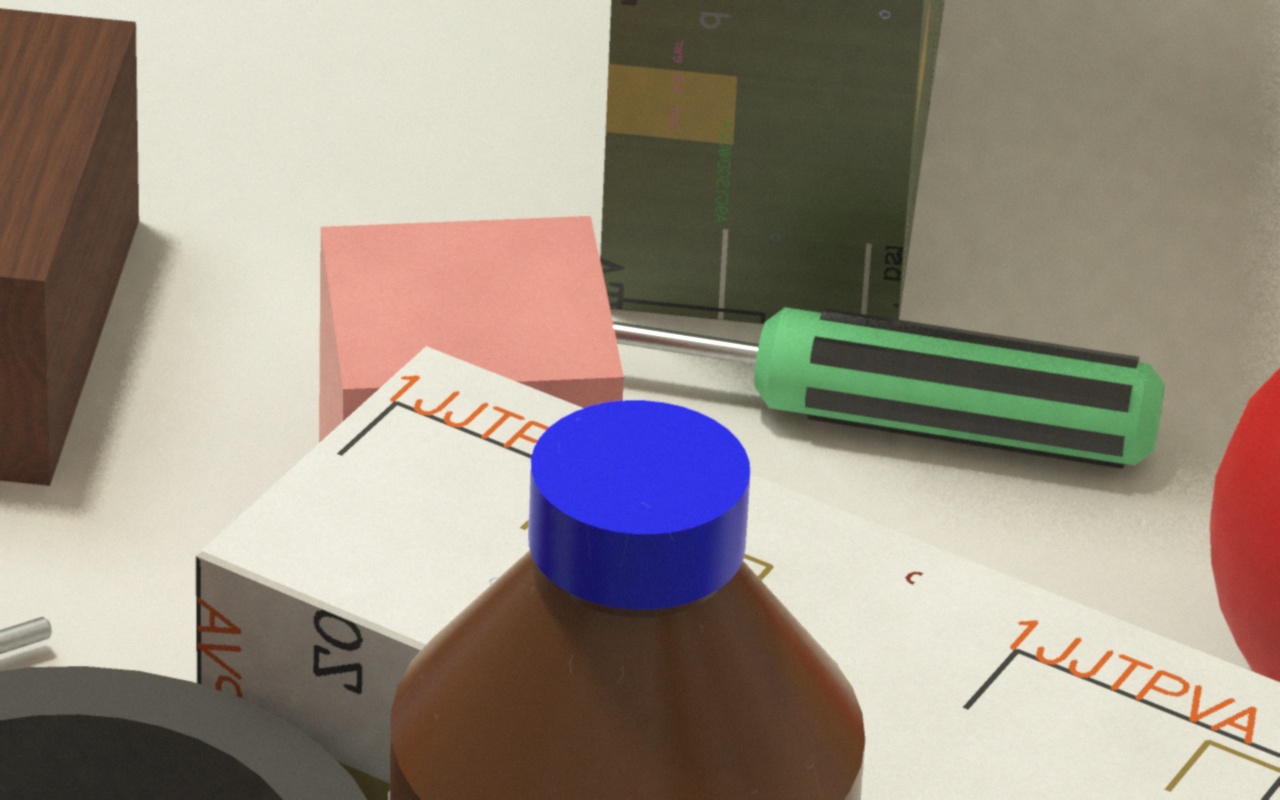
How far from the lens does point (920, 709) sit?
0.89 meters

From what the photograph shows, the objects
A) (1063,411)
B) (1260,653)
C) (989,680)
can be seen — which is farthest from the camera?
(1063,411)

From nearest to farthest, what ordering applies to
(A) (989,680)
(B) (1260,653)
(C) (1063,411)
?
(A) (989,680), (B) (1260,653), (C) (1063,411)

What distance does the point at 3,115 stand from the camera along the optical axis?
1.05 m

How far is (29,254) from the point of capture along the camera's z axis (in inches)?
39.92

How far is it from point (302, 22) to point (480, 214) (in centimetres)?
7.4

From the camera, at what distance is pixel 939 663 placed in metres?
0.89

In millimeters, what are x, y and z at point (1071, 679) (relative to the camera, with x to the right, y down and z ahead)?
(66, 43, 892)

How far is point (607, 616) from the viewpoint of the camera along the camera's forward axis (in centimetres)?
79.6

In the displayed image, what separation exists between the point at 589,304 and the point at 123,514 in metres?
0.09

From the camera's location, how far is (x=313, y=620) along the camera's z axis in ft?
2.96

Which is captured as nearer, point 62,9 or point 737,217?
point 737,217

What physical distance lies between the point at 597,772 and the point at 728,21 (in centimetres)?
27.3

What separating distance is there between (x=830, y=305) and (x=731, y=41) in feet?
0.20

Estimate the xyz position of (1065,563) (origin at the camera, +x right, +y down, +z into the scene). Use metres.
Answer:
(0.075, 0.029, 1.028)

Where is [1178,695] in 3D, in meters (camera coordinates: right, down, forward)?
(0.082, 0.045, 0.890)

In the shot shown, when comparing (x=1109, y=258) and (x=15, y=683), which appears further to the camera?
(x=1109, y=258)

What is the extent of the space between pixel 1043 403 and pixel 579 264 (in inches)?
3.54

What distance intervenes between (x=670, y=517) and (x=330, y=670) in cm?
13.2

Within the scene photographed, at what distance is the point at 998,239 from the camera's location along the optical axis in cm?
110.6

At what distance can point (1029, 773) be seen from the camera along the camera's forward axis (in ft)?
2.87

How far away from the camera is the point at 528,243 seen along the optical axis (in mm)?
1017
